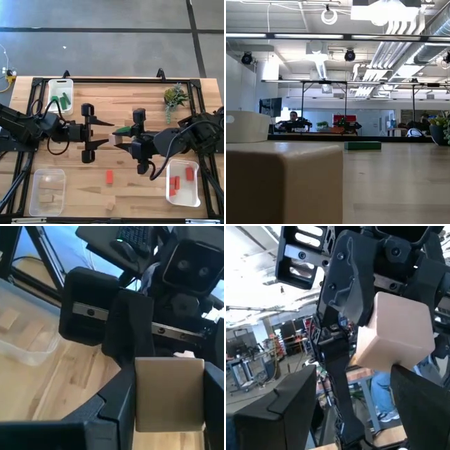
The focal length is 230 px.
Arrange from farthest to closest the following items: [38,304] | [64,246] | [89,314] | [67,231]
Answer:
1. [67,231]
2. [64,246]
3. [38,304]
4. [89,314]

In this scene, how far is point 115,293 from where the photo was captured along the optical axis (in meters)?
0.18

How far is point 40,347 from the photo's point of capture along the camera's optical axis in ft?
1.96

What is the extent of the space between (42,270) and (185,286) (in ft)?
2.15

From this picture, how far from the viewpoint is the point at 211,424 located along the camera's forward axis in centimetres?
7.5

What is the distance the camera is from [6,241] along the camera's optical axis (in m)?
0.55

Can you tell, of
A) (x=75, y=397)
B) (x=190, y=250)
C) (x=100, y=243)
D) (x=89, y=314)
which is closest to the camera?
(x=190, y=250)

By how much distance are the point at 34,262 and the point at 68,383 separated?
0.42 meters

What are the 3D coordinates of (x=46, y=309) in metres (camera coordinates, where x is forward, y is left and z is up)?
(0.668, 0.181, 0.079)

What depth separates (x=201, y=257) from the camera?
0.17 m

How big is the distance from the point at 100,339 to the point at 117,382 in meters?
0.12

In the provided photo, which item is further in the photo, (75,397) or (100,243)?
(100,243)

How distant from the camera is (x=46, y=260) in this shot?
1.848 feet

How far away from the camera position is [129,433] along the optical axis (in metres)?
0.08

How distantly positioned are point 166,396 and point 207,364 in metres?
0.02

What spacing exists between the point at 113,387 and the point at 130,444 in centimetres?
2.2

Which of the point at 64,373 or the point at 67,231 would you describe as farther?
the point at 67,231

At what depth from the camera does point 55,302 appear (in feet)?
2.30

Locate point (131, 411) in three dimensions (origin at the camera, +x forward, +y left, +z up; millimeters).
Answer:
(82, -7, -27)

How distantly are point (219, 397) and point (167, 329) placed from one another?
0.411 ft

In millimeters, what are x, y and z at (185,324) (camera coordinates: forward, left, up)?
(191, -63, 12)

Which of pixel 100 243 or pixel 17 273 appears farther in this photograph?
pixel 100 243

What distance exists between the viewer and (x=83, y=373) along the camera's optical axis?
62.0 cm
